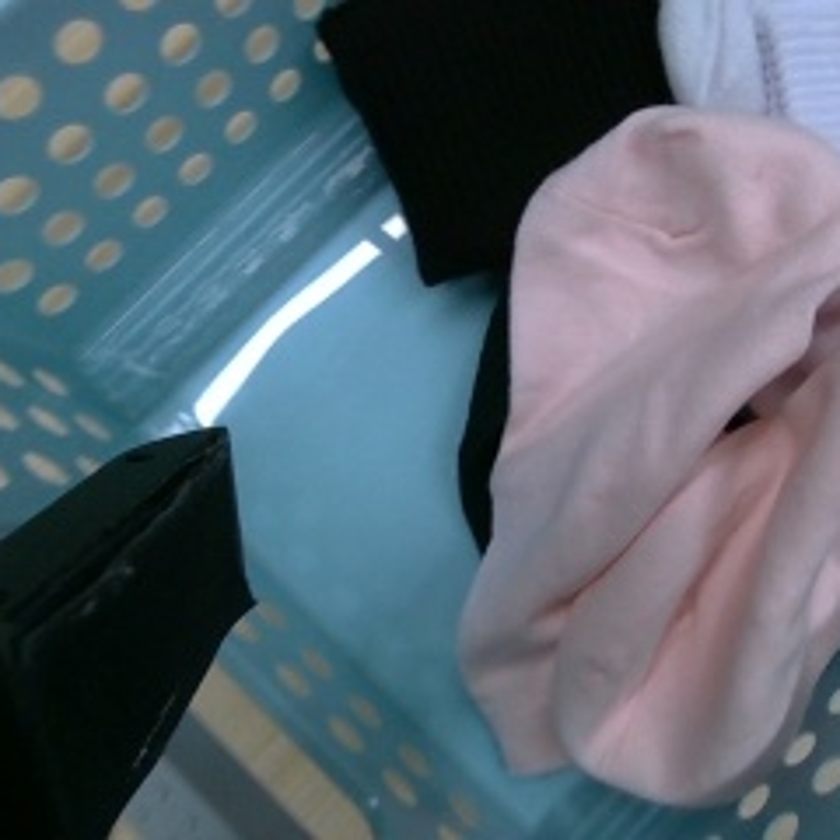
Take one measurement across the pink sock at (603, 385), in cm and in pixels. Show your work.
Actual size ≈ 12.5 cm
Endpoints: (463, 628), (758, 119)
Apparent size = √((758 − 463)² + (628 − 119)²) = 588 px
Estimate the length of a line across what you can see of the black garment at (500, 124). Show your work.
Actual size ≈ 7.0 cm
Endpoints: (376, 144), (670, 99)
Apparent size = √((670 − 376)² + (144 − 99)²) = 297 px
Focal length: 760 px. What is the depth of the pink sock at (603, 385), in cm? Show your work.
Depth = focal length × actual size ÷ apparent size = 760 × 12.5 ÷ 588 = 16.2 cm
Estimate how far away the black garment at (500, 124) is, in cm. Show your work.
Depth = focal length × actual size ÷ apparent size = 760 × 7.0 ÷ 297 = 17.9 cm
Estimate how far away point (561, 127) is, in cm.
17.9
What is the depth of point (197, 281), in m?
0.20
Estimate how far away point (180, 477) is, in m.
0.08
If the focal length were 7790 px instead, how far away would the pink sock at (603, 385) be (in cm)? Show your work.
Depth = focal length × actual size ÷ apparent size = 7790 × 12.5 ÷ 588 = 165.6 cm
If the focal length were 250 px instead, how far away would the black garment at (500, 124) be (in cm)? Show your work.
Depth = focal length × actual size ÷ apparent size = 250 × 7.0 ÷ 297 = 5.9 cm
